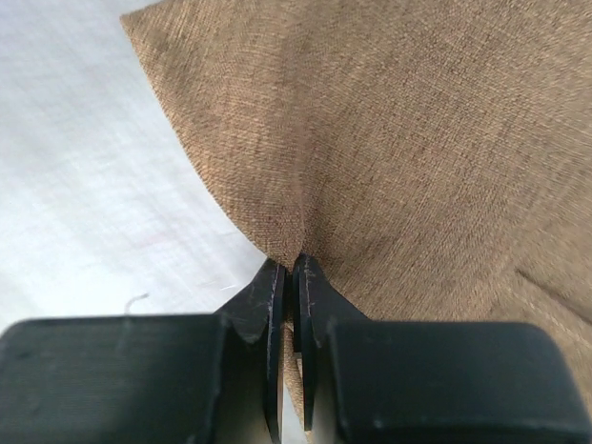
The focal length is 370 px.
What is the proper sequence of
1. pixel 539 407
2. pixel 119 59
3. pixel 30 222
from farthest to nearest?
pixel 30 222 → pixel 119 59 → pixel 539 407

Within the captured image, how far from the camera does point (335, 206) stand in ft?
0.443

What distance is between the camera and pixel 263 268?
0.407 feet

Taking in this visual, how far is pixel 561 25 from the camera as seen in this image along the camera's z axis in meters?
0.117

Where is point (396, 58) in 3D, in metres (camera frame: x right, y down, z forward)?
(0.033, -0.054, 0.122)

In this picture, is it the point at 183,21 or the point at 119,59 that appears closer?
the point at 183,21

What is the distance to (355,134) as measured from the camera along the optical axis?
0.423 feet

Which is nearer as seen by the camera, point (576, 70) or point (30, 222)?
point (576, 70)

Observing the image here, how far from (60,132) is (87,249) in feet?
0.167

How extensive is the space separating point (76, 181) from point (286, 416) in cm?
14.4

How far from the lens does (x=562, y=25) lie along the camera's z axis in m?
0.117

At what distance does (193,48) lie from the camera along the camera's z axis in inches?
4.81

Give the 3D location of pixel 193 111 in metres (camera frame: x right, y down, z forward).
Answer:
(-0.034, -0.037, 0.124)

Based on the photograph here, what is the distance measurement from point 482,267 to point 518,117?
0.054m

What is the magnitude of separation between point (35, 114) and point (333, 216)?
5.03 inches

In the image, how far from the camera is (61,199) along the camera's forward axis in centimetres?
16.1

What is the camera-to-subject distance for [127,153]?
0.499 ft

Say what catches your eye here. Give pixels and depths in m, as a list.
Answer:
- napkin (424, 133): 0.127 m
